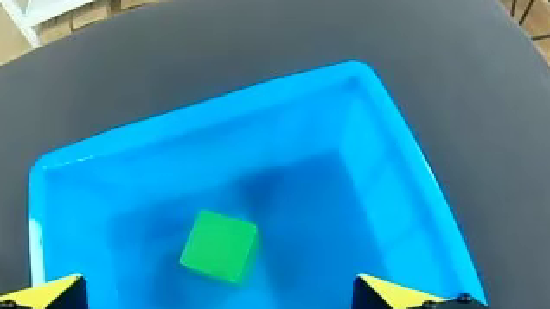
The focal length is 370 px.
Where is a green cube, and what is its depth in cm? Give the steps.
Location: (218, 251)
Edges: (189, 236), (252, 257)
Apparent size = sqrt((252 - 189)^2 + (257 - 236)^2) = 66 px
Physical size ≈ 3.1 cm
Depth = focal length * physical size / apparent size = 370 * 3.1 / 66 = 17.4 cm
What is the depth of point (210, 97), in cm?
25.2
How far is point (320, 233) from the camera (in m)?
0.193
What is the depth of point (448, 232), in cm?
11.7
